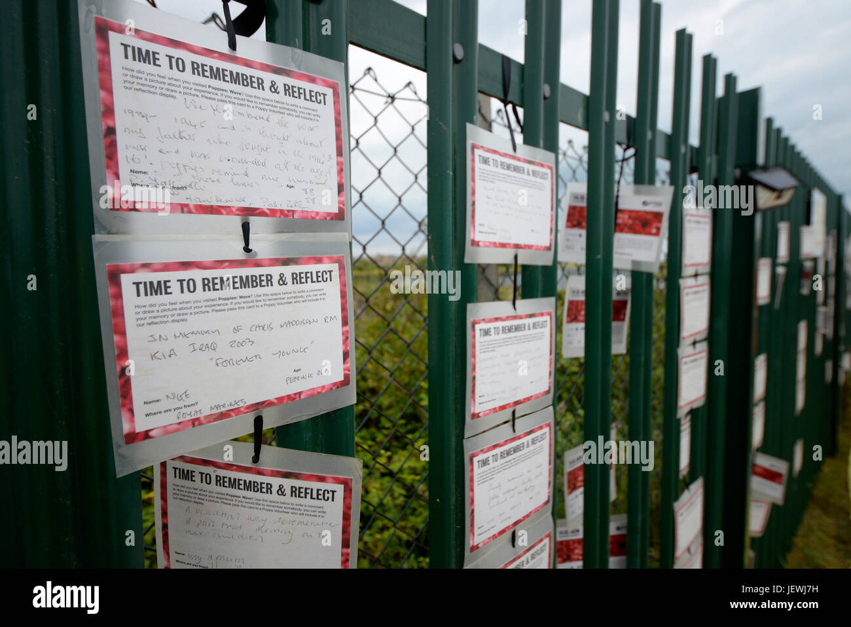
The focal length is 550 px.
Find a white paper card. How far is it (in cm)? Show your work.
Position in the image: (221, 335)
Opposite edges: (107, 369), (349, 300)
Apparent size = sqrt((349 - 107)^2 + (369 - 300)^2) = 252 px
Physical size: about 16.1 cm
Distance = focal length * physical size / apparent size = 550 * 16.1 / 252 = 35.1 cm
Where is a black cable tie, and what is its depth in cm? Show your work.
Position in the image: (505, 98)
Opposite edges: (504, 54), (515, 152)
Apparent size = sqrt((515 - 504)^2 + (152 - 54)^2) = 99 px
Physical size: about 9.2 cm
Distance = focal length * physical size / apparent size = 550 * 9.2 / 99 = 51.1 cm
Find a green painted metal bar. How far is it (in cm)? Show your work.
Position in the image: (672, 301)
Opposite edges: (664, 565), (681, 33)
Apparent size = sqrt((681 - 664)^2 + (565 - 33)^2) = 532 px
Physical size: about 78.1 cm
Distance = focal length * physical size / apparent size = 550 * 78.1 / 532 = 80.7 cm
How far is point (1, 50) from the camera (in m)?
0.305
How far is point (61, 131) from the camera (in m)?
0.320
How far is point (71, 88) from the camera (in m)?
0.319
